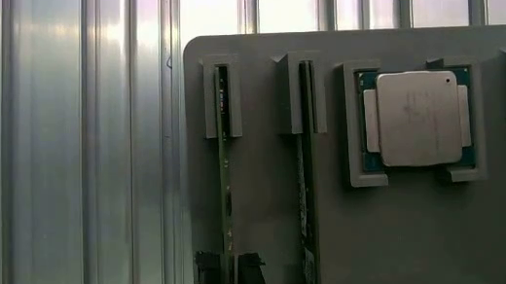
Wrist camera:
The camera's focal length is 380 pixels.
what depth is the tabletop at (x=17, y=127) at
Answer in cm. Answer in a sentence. From where the picture was taken, the tabletop at (x=17, y=127) is about 18.7 centimeters away.
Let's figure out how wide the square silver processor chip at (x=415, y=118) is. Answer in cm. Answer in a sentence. Width-wise, the square silver processor chip at (x=415, y=118) comes in at 3.8 centimeters.
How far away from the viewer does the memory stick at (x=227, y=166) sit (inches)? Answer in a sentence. From the lens, the memory stick at (x=227, y=166) is about 6.9 inches away.
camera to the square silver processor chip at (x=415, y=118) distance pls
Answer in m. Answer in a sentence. Along the camera's viewing axis, the square silver processor chip at (x=415, y=118) is 0.172 meters out.
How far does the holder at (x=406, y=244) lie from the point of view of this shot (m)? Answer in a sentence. Measured from the camera, the holder at (x=406, y=244) is 0.183 meters away.
